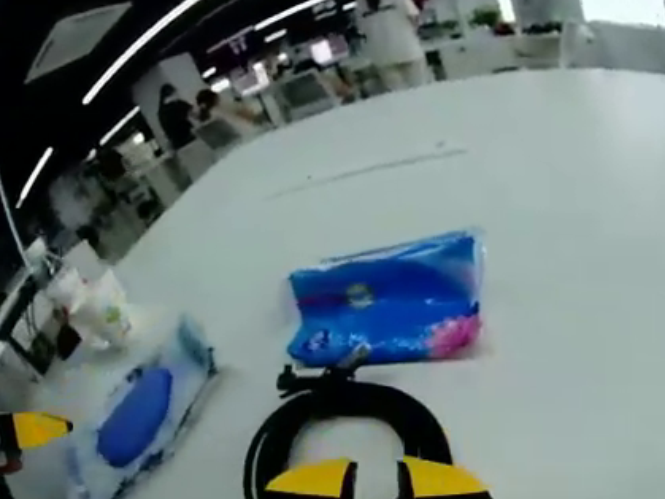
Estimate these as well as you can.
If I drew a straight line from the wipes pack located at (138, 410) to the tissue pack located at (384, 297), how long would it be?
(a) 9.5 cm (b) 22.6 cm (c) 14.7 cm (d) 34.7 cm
b
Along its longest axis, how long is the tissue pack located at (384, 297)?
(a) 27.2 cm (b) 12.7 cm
b
